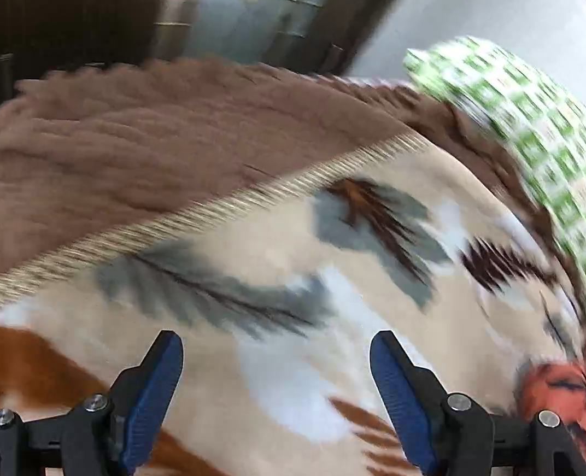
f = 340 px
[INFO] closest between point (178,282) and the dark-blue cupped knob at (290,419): Dark-blue cupped knob not found
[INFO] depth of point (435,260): 27.2 cm
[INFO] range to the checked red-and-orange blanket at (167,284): No checked red-and-orange blanket visible
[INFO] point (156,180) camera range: 17.5 cm
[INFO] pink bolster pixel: Not found
